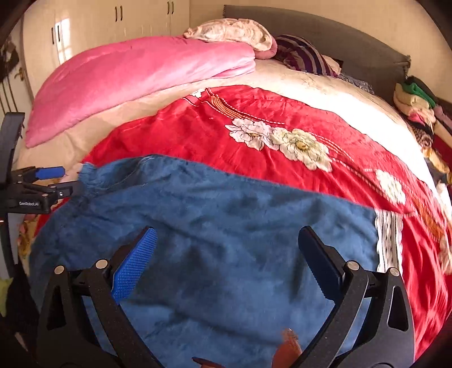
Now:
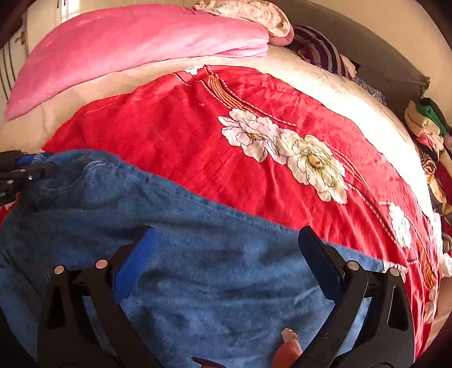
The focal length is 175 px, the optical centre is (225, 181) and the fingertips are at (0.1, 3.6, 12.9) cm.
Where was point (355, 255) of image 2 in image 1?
[344, 202]
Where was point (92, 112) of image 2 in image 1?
[128, 130]
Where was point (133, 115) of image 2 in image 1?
[162, 130]
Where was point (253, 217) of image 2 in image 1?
[260, 180]
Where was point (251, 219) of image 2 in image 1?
[259, 182]
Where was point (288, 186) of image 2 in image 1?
[282, 162]
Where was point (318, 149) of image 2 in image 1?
[304, 137]
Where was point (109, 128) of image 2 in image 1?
[146, 140]
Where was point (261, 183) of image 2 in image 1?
[262, 162]
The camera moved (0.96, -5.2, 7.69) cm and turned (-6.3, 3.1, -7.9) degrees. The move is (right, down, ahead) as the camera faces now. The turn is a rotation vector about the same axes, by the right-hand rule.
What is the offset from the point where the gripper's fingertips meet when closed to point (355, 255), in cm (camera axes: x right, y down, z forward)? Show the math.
Match in image 1: (344, 202)
Lens distortion: too large to triangulate
Estimated depth ≈ 13.8 cm
Right of the camera ≈ 14.1 cm
Down from the camera ≈ 8.1 cm
Offset = (right, down, depth) - fingertips = (14.1, 8.1, 13.8) - (0.1, 3.6, 12.9) = (14.0, 4.5, 0.9) cm
Would the fingertips close on that exact spot? no
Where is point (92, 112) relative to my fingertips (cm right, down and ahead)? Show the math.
Match in image 1: (128, 130)
Lens distortion: too large to triangulate
Estimated depth ≈ 18.1 cm
Right of the camera ≈ -19.0 cm
Down from the camera ≈ -9.8 cm
Offset = (right, down, depth) - fingertips = (-19.0, -9.8, 18.1) - (0.1, 3.6, 12.9) = (-19.1, -13.4, 5.2) cm
Would the fingertips close on that exact spot? no
